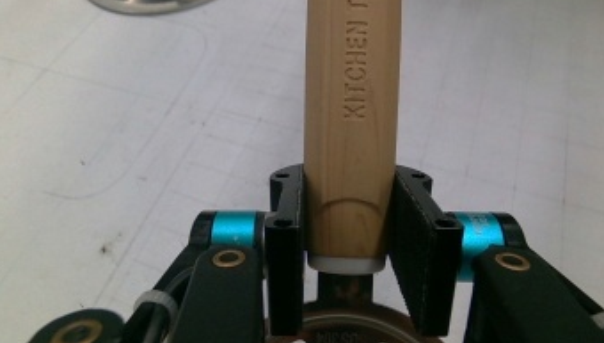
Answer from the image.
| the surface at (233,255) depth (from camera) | 69 mm |
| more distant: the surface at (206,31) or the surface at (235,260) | the surface at (206,31) |
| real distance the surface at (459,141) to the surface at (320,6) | 152 mm |
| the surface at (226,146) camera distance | 220 mm |
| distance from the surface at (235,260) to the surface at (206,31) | 242 mm |
